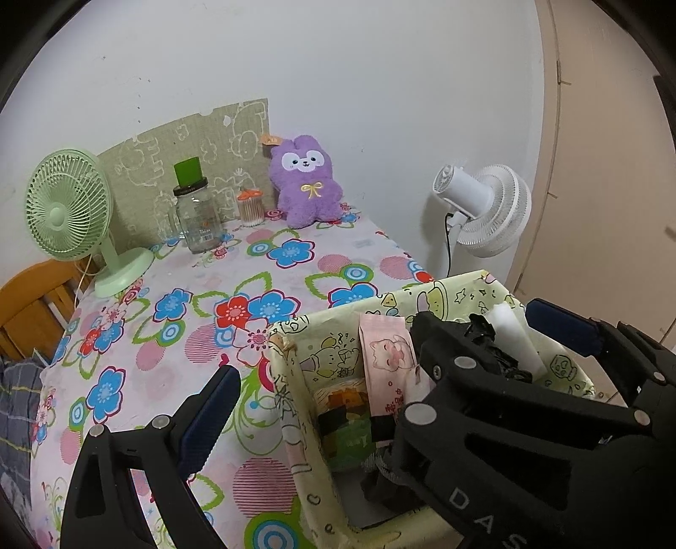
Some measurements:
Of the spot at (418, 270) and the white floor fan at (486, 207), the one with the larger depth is the white floor fan at (486, 207).
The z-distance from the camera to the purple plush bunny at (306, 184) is 48.5 centimeters.
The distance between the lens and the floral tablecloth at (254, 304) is 34.3 centimeters.
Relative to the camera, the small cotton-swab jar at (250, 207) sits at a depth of 51.5 centimeters.
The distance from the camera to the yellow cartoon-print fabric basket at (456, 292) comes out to 20.9 centimeters.
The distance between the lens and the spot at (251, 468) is 17.9 centimeters.
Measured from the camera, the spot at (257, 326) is 31.2 centimeters away.
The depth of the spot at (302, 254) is 43.4 centimeters.
